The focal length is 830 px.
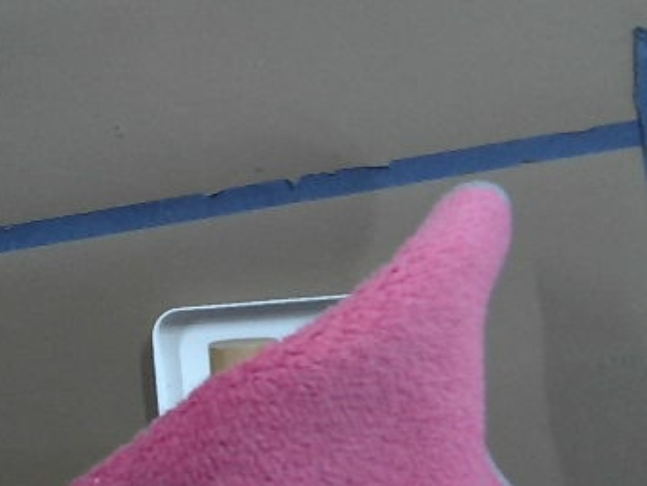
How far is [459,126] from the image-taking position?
322 mm

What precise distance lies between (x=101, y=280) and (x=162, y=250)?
26 millimetres

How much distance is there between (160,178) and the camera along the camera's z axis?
1.026 ft

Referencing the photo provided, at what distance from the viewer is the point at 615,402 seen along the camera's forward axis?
0.32 metres

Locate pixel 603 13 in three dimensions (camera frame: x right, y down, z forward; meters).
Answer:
(0.104, -0.086, 0.328)

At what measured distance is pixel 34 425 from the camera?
1.002 ft

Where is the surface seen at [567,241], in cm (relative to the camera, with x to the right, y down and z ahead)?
(9.1, 0.0, 32.4)

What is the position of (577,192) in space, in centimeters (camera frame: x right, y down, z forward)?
(9.5, -1.9, 32.5)

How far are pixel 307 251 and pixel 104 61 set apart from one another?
105mm

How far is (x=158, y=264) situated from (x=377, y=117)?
0.10 m

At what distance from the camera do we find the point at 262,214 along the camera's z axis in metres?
0.32

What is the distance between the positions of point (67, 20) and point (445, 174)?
0.506 feet

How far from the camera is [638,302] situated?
1.067ft

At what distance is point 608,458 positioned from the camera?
1.056 feet

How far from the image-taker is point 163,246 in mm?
312

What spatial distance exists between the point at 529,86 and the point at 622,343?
0.10 metres

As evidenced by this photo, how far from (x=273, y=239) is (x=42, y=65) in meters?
0.11

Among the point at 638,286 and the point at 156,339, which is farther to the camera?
the point at 638,286

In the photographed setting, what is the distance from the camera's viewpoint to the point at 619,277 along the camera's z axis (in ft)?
1.07
